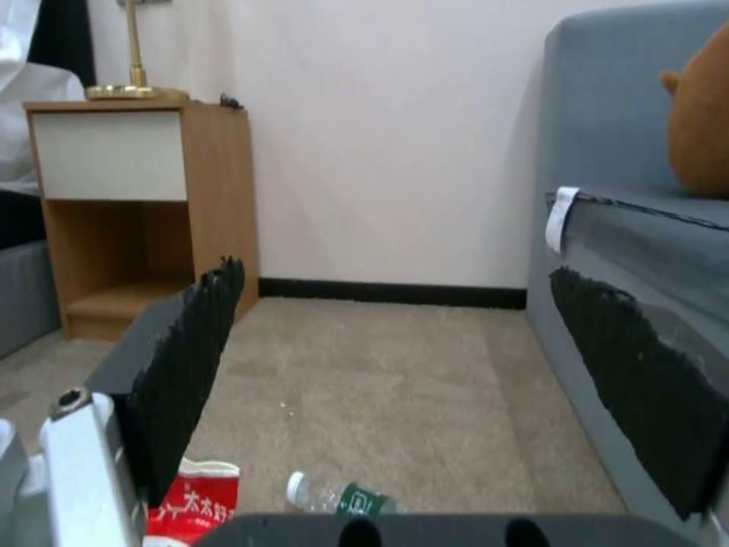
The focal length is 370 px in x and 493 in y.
depth at the bottle at <342, 499> ... 46.2 cm
camera-to-red-and-white cup at <194, 504> distance ... 48.2 cm
est. distance the point at <165, 183> to the red-and-white cup at <194, 504> ... 57.2 cm
est. distance the point at <324, 79> to the bottle at <342, 499> ... 88.8 cm
sensor-to-point at <324, 79> distance ... 107.6 cm
depth gap the point at <375, 23> vs the point at <645, 365> ... 94.2 cm
the point at <165, 183> z-depth ... 84.1 cm
depth margin the point at <339, 264> over the point at <484, 503> ... 64.3 cm
